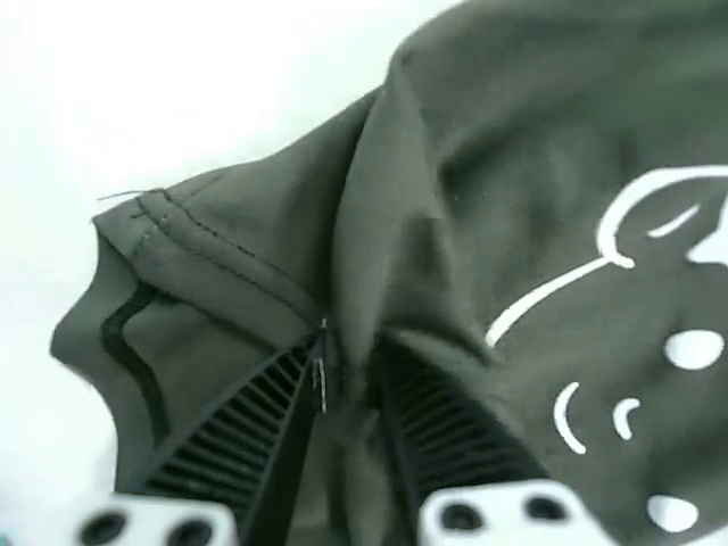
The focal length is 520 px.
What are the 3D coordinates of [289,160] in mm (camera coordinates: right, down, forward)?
(-16, -27, 130)

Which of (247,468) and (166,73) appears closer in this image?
(247,468)

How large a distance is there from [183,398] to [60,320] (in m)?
0.042

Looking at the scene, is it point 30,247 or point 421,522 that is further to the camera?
point 30,247

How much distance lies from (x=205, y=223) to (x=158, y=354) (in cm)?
4.1

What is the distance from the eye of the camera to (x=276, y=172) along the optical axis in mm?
130

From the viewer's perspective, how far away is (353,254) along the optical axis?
0.420 ft

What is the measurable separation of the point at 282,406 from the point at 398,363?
2.7cm

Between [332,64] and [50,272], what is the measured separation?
0.318ft

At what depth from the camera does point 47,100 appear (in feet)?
0.427

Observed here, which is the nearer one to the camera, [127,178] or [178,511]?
[178,511]

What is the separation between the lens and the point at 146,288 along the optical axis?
5.59 inches

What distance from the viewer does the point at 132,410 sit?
0.499 ft

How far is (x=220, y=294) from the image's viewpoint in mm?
140

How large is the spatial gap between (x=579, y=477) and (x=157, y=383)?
0.428 ft

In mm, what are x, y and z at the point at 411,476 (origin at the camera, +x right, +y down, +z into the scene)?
(9, 34, 83)

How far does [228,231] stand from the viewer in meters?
0.134

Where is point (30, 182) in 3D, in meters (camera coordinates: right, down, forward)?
(-0.085, -0.022, 0.137)

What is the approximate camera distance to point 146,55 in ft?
0.416

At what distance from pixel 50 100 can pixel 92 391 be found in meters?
0.085

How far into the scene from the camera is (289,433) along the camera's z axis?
0.099 metres
